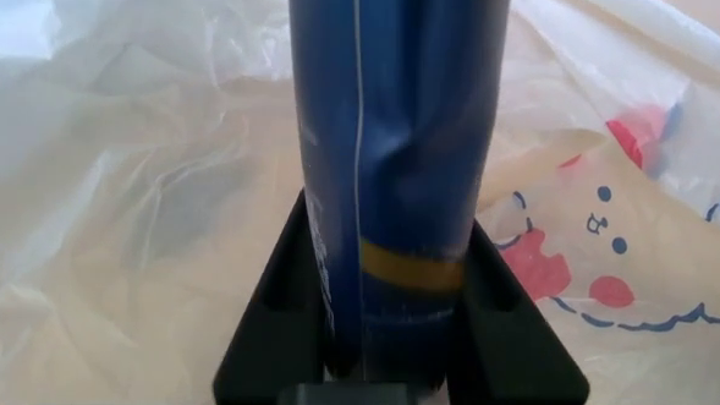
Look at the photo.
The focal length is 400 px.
> Tell me which of the point at (606, 261) and the point at (677, 108) is more distant from the lens.
The point at (606, 261).
> If I'm looking through this camera, how far away is the point at (674, 295)?
Approx. 16.0 centimeters.
> What depth would a depth sensor at the camera report for the point at (631, 370)?
Approx. 14.3 centimeters.
> What's the camera depth reading for the point at (603, 92)?
Approx. 15.3 centimeters.
> Is the point at (716, 295) out past 7 centimeters from the camera?
Yes.
> Need depth of the point at (691, 115) from the camera.
Approx. 14.5 centimeters.
